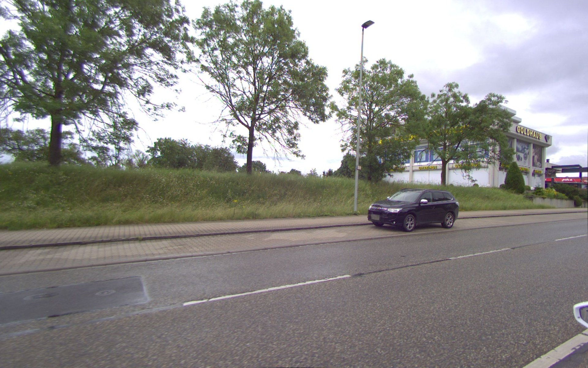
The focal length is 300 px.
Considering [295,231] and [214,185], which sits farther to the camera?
[214,185]

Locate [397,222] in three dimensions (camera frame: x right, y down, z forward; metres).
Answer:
(3.99, 1.36, 11.87)

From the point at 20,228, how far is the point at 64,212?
1.27 meters

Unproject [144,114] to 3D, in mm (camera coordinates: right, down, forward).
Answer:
(-8136, -3703, 16182)

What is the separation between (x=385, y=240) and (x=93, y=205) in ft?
39.1

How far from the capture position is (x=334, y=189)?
21114 mm

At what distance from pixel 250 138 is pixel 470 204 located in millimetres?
17659

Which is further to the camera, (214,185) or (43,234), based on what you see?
(214,185)

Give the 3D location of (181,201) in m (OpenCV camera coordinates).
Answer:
(-5.60, 0.70, 14.65)

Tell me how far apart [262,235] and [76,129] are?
11548mm

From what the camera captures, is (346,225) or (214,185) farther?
(214,185)

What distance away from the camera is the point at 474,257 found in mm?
7013

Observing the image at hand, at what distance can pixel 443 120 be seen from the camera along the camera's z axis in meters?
28.6

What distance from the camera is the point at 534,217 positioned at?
1773 centimetres

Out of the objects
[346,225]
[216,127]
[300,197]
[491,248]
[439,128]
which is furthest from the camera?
[439,128]

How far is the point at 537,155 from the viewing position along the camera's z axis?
48173 mm

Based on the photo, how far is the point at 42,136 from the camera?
128 ft

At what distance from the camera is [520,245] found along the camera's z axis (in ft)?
28.4

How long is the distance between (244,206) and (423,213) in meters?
7.86

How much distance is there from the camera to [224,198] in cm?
1648

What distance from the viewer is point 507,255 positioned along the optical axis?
7288 mm

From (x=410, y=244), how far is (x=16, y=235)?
11.2 meters

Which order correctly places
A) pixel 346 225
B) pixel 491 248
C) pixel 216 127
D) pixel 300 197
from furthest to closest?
pixel 216 127, pixel 300 197, pixel 346 225, pixel 491 248
